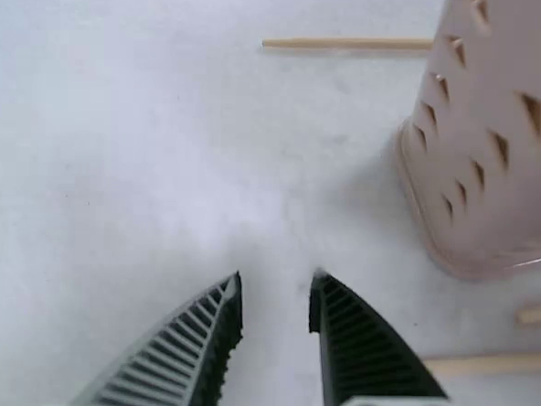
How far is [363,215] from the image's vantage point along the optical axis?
0.597 ft

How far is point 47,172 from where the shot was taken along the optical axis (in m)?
0.201

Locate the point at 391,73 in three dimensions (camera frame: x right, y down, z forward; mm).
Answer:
(56, -60, 195)

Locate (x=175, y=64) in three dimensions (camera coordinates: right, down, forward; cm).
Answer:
(-4.8, -7.0, 20.7)

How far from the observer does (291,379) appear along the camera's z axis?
16.6cm

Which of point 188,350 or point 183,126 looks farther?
point 183,126

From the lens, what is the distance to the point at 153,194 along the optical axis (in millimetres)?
193

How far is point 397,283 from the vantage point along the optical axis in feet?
0.568

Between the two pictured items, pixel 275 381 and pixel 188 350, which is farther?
pixel 275 381

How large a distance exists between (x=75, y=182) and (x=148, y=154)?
0.038 m

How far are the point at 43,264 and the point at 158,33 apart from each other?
0.128 metres

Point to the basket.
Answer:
[483, 122]

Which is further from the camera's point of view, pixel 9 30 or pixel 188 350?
pixel 9 30

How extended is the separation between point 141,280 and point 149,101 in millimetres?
87

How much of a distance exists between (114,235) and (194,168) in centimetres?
4.8

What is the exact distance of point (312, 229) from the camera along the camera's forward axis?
0.182 m

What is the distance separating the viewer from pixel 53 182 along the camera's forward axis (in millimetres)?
199

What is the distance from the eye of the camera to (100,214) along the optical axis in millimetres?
193
